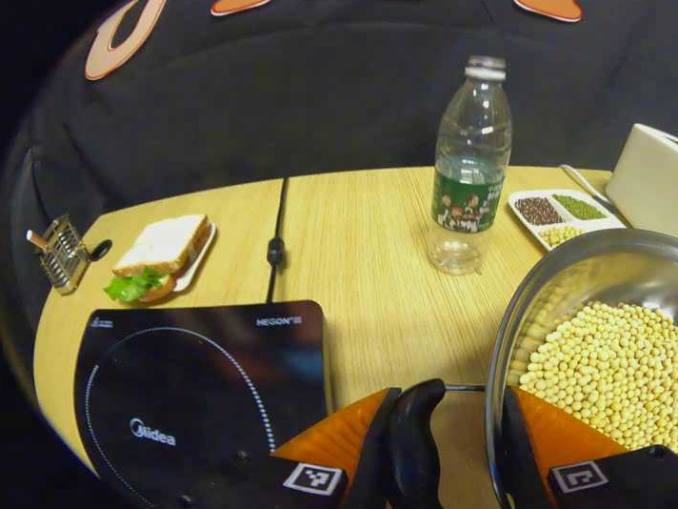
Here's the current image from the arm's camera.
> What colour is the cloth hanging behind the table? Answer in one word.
Black
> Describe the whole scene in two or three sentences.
A light wooden table stands in front of a dark cloth backdrop, with a flat Midea cooktop and a sandwich on the left. A clear bottle with a green label stands towards the back, near a divided white dish of beans. On the right is a shiny metal container of pale yellow beans, with the orange and black gripper in front.
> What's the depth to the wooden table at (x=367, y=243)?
36.6 cm.
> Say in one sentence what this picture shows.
A gripper is at a metal container of soybeans on a wooden table that also holds a cooktop, a sandwich and a bottle.
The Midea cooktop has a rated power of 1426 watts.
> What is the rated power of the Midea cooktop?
The Midea cooktop is rated at 1426 watts.
